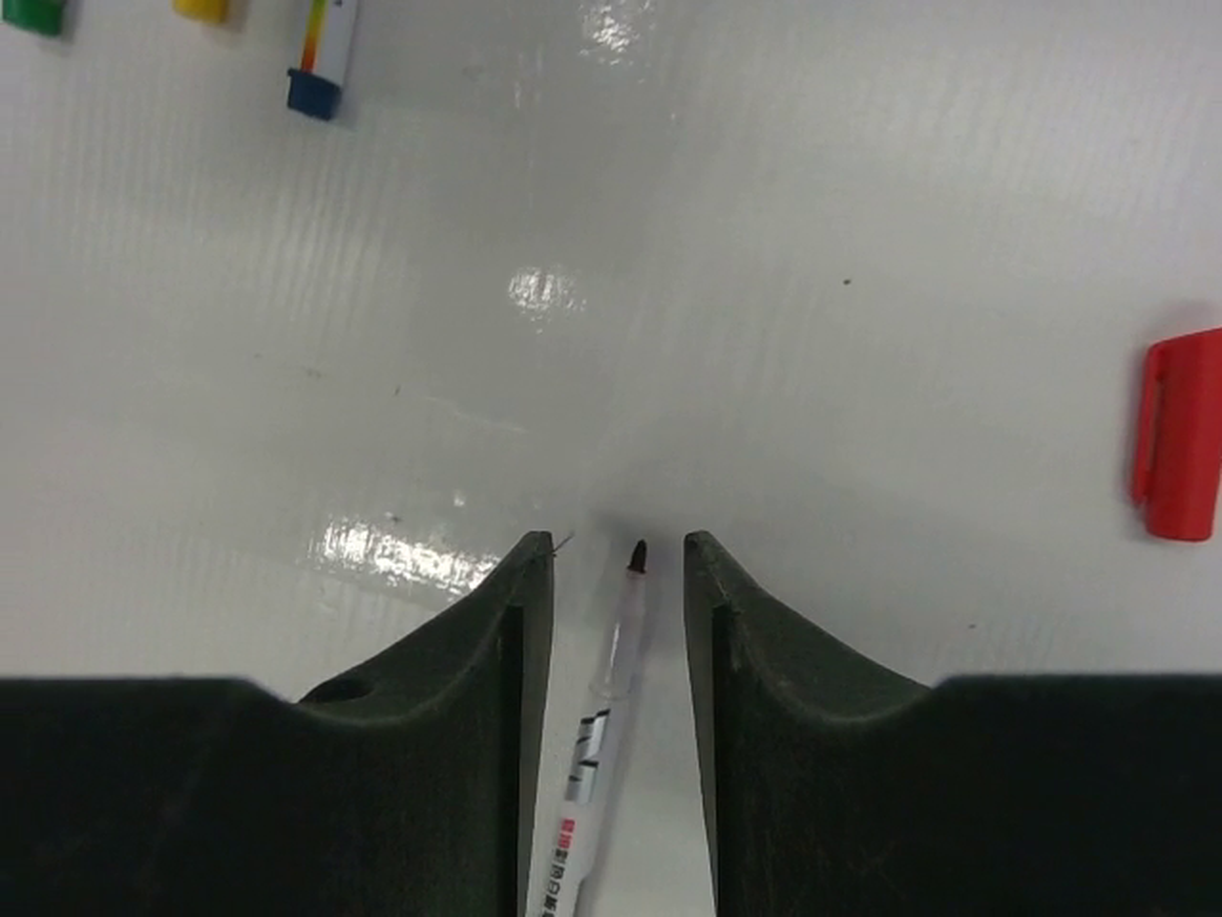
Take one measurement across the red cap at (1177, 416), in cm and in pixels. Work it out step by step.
Physical size ≈ 3.9 cm
Edge pixels: (1177, 339), (1177, 539)
Apparent size = 539 − 339 = 200 px
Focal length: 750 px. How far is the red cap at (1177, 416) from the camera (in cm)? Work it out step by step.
Distance from the camera = focal length × physical size ÷ apparent size = 750 × 3.9 ÷ 200 = 14.6 cm
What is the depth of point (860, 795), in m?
0.048
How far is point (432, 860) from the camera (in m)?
0.065
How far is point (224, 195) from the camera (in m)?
0.168
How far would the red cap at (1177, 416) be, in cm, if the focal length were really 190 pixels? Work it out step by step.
Distance from the camera = focal length × physical size ÷ apparent size = 190 × 3.9 ÷ 200 = 3.7 cm
